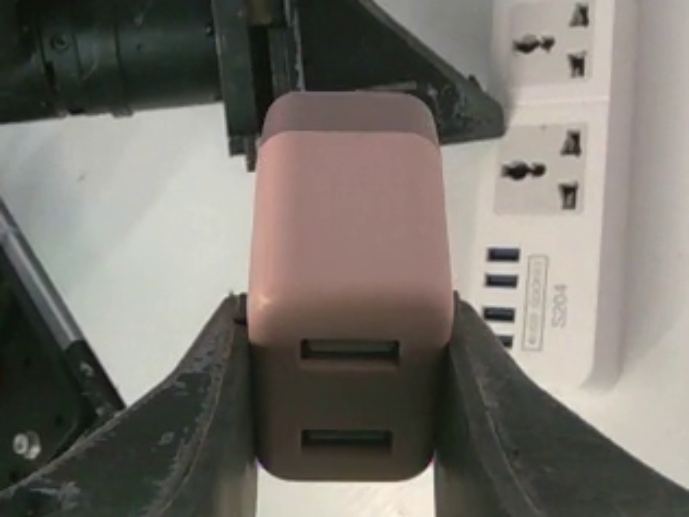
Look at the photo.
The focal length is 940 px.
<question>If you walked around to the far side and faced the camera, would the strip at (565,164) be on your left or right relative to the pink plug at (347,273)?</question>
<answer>left</answer>
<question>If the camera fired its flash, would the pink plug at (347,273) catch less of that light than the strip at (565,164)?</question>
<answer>no</answer>
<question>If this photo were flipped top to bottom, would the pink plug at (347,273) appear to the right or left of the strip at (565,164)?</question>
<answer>left</answer>
